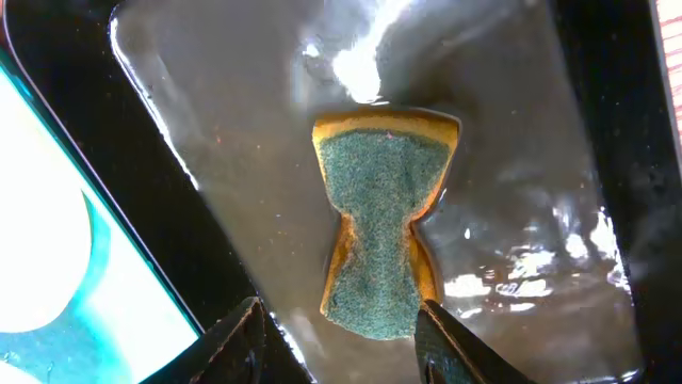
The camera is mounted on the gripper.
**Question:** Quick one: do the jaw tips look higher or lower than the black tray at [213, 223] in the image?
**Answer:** lower

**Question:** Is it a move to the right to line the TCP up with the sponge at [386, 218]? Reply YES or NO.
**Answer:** YES

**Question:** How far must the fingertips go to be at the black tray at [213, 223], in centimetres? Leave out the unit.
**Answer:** 10.7

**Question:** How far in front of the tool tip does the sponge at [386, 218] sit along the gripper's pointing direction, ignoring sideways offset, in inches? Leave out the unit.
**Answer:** 1.6

